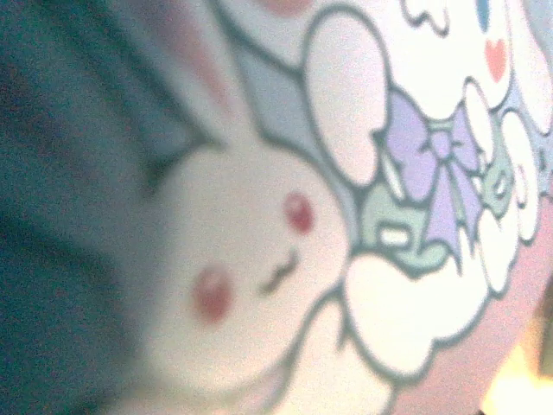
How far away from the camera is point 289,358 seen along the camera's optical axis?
37 mm

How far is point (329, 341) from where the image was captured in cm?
3.9

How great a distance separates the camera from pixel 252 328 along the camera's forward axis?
0.035 m

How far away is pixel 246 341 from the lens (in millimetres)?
35

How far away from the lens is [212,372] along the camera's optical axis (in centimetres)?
3.3

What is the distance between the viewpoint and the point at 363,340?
0.042 metres

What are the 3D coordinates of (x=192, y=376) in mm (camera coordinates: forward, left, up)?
(32, 8, -16)

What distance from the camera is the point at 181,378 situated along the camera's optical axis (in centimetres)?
3.1

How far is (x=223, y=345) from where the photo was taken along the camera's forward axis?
0.109 feet

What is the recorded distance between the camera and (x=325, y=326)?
0.040 metres
